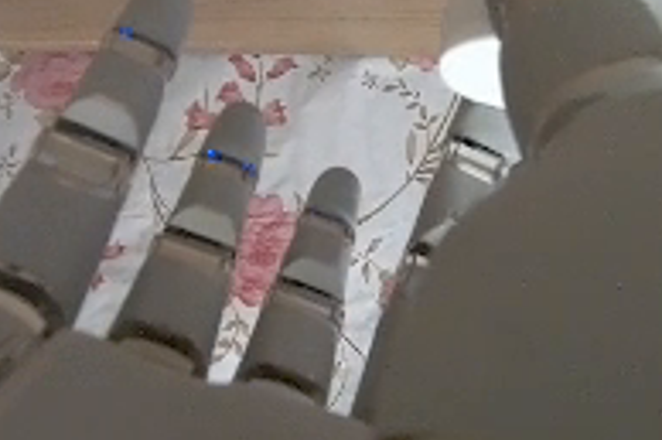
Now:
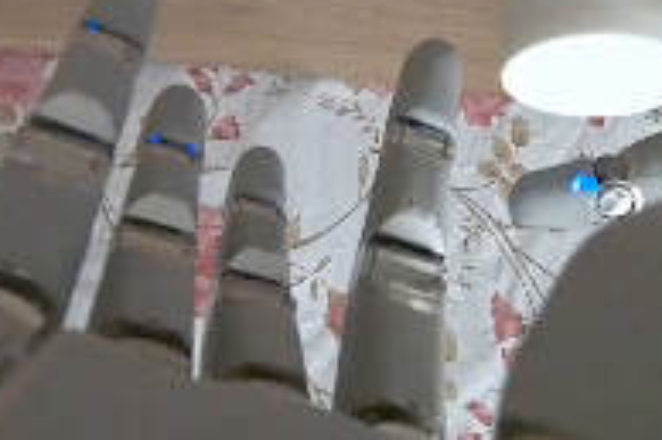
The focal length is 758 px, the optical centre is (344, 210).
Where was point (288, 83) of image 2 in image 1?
[330, 64]
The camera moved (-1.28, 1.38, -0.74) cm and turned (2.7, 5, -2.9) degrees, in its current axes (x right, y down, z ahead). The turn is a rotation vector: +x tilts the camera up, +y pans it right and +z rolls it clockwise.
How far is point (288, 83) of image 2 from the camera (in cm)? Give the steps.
Same point in image 1: (330, 64)
Lens distortion: small, but non-square pixels can throw off triangulation
Estimated depth ~ 60.3 cm
